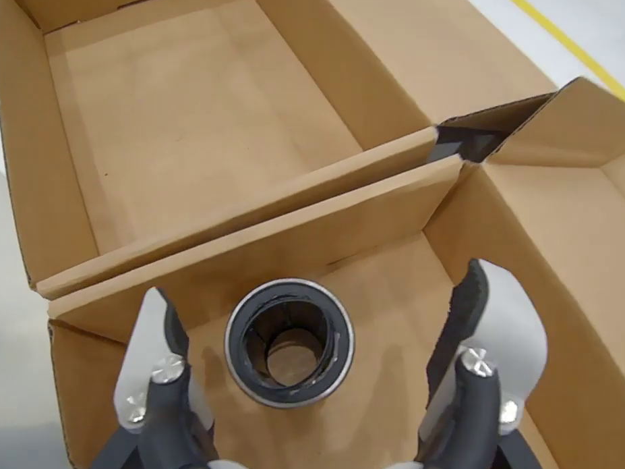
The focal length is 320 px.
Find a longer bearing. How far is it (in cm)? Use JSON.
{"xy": [282, 314], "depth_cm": 14.7}
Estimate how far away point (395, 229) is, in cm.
20.4
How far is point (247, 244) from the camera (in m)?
0.150
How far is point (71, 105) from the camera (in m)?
0.251
